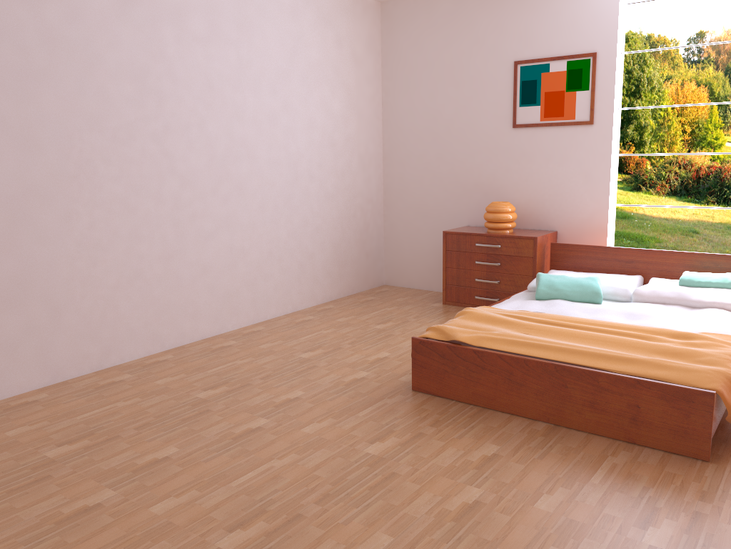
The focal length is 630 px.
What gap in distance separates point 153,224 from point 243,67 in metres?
1.34

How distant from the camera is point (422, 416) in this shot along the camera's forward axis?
3064mm

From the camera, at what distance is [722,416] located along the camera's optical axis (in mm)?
2760

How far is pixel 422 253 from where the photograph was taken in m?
5.86

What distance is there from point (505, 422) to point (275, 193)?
267 cm

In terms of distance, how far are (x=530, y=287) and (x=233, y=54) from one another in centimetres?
261

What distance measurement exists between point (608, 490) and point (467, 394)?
36.9 inches

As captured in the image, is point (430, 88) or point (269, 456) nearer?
point (269, 456)

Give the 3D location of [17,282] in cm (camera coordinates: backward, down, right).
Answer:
(-340, 4, -187)

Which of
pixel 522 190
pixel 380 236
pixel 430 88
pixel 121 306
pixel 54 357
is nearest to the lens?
pixel 54 357

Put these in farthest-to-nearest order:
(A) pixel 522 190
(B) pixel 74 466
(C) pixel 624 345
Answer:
(A) pixel 522 190 → (C) pixel 624 345 → (B) pixel 74 466

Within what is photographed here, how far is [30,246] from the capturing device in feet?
11.3

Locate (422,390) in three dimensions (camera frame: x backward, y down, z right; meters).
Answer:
(-3.36, 0.62, 0.30)

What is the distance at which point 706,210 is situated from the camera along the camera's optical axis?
6.25 metres

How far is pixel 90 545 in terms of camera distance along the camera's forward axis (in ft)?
6.85

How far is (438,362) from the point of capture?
10.7ft

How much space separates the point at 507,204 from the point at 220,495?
11.1 ft

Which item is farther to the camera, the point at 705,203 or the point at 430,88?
the point at 705,203

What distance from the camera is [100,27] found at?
3.63 m

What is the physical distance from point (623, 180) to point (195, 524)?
18.9 ft

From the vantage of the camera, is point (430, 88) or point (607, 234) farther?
point (430, 88)

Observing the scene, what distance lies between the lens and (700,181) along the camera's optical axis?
20.5 ft

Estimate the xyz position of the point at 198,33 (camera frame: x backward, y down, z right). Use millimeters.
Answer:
(-4166, -1581, -1102)
